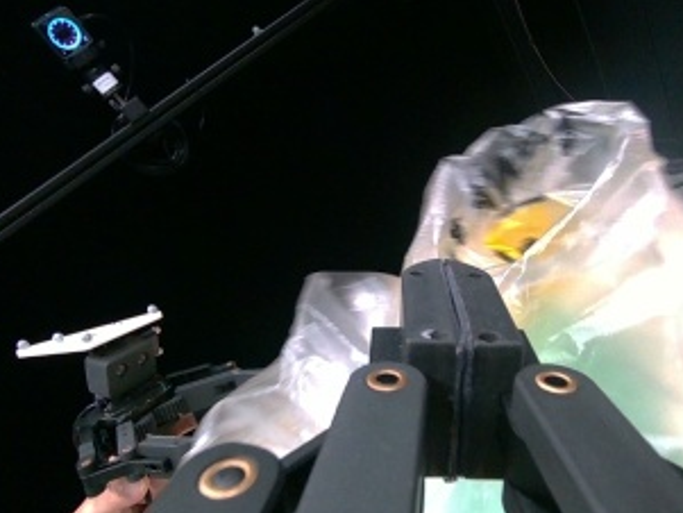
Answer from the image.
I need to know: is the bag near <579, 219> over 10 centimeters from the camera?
yes
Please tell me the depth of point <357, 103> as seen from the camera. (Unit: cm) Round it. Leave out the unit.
125
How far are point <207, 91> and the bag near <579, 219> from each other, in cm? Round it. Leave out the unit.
102
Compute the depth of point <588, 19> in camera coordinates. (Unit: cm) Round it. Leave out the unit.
132
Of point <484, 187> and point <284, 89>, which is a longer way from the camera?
point <284, 89>
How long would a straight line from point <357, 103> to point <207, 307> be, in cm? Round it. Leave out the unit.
62
